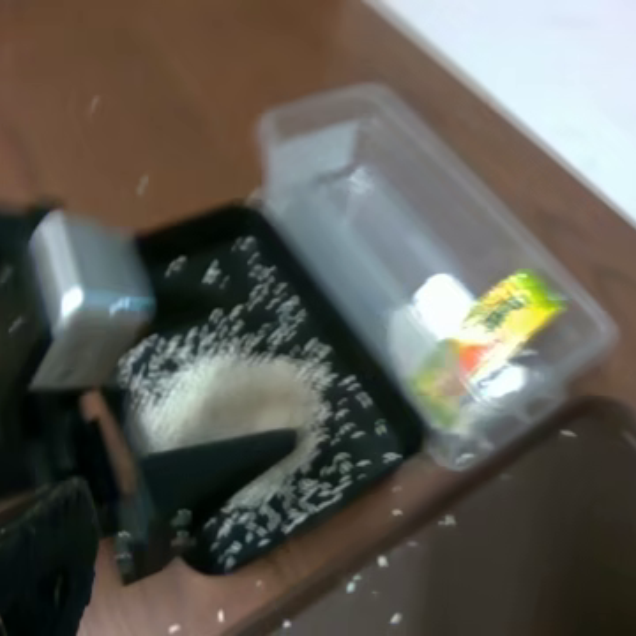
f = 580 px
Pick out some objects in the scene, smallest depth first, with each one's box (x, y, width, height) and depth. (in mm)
yellow green packet: [412, 270, 153, 159], 442 mm
clear plastic container: [258, 85, 357, 385], 574 mm

